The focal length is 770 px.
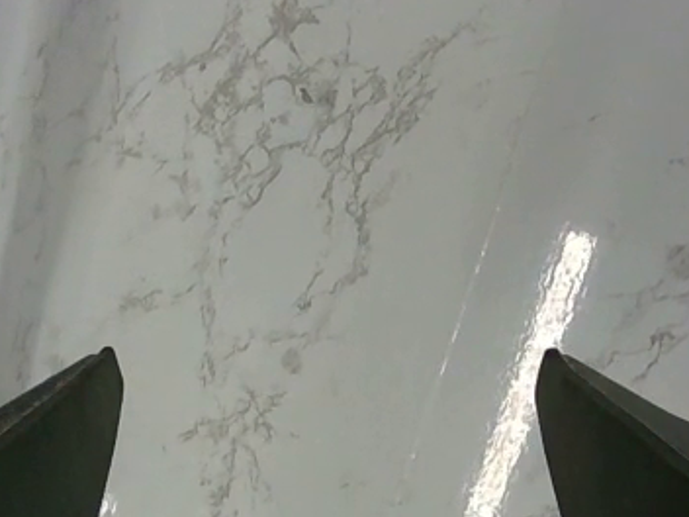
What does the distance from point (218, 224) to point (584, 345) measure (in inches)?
8.38

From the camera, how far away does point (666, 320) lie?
0.291 m

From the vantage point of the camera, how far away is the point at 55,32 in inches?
20.74

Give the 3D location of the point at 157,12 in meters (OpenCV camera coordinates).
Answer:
(-0.114, -0.150, 0.467)

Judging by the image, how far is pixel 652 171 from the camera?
0.296 metres

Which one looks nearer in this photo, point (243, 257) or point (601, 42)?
point (601, 42)

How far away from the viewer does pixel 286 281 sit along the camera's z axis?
39.9 cm

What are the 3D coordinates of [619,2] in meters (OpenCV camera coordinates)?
(0.110, -0.102, 0.307)

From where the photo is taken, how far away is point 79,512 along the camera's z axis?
125 mm

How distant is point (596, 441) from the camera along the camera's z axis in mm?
118

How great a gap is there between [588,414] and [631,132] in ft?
0.683

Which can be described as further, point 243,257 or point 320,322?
point 243,257

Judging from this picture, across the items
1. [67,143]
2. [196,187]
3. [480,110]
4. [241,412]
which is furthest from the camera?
[67,143]

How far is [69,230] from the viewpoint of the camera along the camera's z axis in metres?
0.508

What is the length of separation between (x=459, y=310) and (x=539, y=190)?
6.3 centimetres

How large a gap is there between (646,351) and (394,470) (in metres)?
0.128

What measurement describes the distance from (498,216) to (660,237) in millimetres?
68

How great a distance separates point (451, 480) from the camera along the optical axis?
339 millimetres

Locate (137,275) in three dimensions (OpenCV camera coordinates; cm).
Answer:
(-12.6, 1.0, 46.6)

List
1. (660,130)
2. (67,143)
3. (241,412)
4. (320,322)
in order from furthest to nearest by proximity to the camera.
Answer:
(67,143)
(241,412)
(320,322)
(660,130)

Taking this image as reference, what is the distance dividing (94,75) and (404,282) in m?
0.271

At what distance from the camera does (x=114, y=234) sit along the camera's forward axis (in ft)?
1.578
